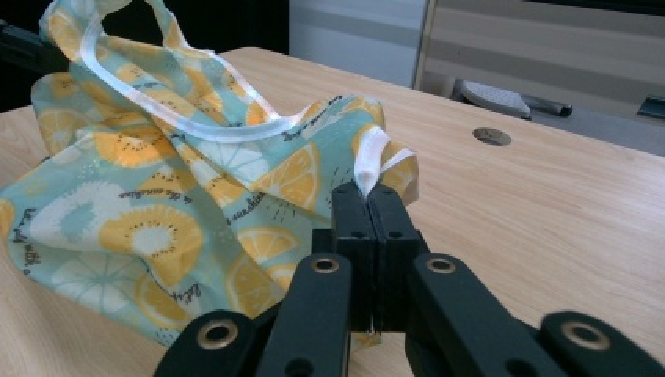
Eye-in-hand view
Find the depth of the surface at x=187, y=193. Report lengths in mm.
The depth is 180 mm.
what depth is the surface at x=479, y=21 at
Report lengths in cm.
The camera is 129.3 cm from the surface at x=479, y=21.
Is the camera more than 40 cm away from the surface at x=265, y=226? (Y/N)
N
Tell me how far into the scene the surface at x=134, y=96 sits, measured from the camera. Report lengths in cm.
The depth is 19.4 cm.
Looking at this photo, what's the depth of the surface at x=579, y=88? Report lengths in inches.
I'd say 47.6 in.
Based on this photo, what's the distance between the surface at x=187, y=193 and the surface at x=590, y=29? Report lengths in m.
roughly 1.420 m
